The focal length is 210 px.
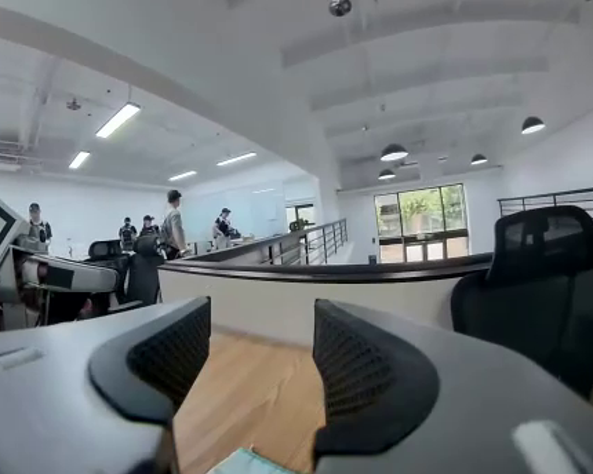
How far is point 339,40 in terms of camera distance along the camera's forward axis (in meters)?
2.30

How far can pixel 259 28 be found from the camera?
6.185ft

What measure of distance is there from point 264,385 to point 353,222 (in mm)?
6845

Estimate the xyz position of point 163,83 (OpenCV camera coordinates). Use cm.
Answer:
(-83.9, -98.2, 94.2)

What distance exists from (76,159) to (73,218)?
1.93 meters

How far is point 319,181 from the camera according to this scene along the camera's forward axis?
500.4 cm

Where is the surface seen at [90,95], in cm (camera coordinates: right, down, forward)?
(-346.1, -231.2, 195.8)

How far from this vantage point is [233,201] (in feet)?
19.12

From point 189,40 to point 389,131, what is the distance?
5.64 metres

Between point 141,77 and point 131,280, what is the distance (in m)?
1.59

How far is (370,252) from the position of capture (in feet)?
23.02

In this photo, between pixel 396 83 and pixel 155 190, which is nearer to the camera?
pixel 396 83

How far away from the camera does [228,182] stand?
583.7cm

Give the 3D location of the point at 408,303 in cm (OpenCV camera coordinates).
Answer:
(34.6, 21.0, 62.3)

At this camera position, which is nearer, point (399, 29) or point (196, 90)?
point (196, 90)

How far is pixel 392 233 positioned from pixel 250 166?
16.555 feet

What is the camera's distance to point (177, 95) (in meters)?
1.11

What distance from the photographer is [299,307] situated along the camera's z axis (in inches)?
29.57

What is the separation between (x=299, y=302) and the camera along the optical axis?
2.456 feet

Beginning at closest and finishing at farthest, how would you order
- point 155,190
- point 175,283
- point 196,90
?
point 175,283
point 196,90
point 155,190

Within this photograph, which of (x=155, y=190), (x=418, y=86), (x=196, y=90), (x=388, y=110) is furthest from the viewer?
(x=155, y=190)

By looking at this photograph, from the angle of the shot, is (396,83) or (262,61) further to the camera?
(396,83)

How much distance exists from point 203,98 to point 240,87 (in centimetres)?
66.5
